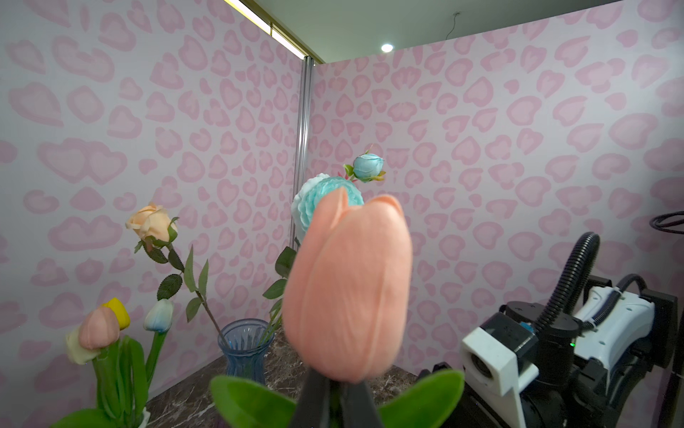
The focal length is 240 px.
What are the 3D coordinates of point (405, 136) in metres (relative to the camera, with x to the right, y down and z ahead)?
(0.227, -0.231, 0.767)

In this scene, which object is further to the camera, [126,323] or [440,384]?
[126,323]

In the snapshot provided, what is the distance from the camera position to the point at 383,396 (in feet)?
2.028

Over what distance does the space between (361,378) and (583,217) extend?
0.766m

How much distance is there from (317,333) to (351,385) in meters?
0.016

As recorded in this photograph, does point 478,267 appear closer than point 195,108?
No

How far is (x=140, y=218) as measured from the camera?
1.050 ft

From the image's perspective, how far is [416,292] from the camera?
2.517 feet

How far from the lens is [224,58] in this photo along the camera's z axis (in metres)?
0.666

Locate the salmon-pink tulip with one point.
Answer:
(350, 288)

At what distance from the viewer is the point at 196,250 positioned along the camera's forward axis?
0.657 meters

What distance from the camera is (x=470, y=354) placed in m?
0.191

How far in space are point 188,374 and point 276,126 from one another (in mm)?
740

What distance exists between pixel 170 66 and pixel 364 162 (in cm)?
58.6

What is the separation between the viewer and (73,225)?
44.8 centimetres

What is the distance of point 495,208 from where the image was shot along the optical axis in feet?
2.143

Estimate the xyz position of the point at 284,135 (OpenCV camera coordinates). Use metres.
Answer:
(-0.184, -0.268, 0.885)

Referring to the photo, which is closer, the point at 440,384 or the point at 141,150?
the point at 440,384
